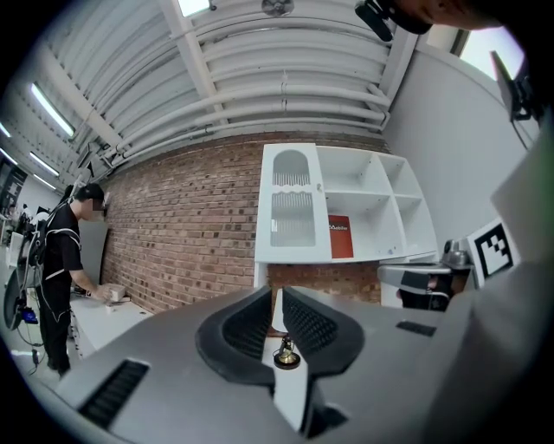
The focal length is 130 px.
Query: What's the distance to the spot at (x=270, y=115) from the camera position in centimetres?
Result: 112.0 centimeters
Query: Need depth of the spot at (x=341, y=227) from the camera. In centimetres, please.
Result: 70.3 centimeters
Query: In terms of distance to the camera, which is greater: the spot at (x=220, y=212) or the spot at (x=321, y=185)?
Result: the spot at (x=220, y=212)
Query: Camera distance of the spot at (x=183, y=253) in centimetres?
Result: 86.7 centimeters
